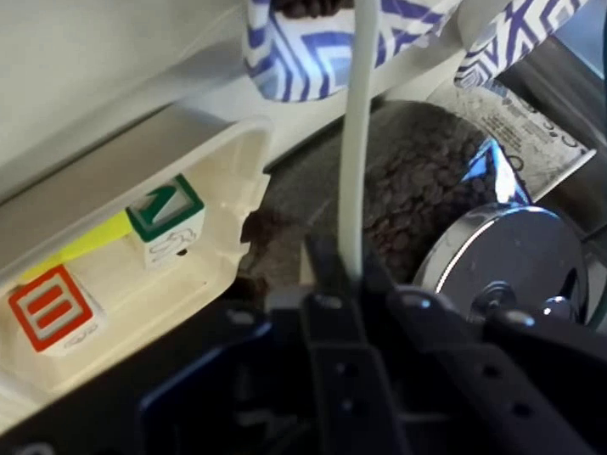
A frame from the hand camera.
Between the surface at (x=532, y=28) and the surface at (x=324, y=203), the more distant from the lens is the surface at (x=532, y=28).
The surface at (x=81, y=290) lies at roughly 28 cm from the camera.
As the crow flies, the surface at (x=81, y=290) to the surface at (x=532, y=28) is 34 cm.
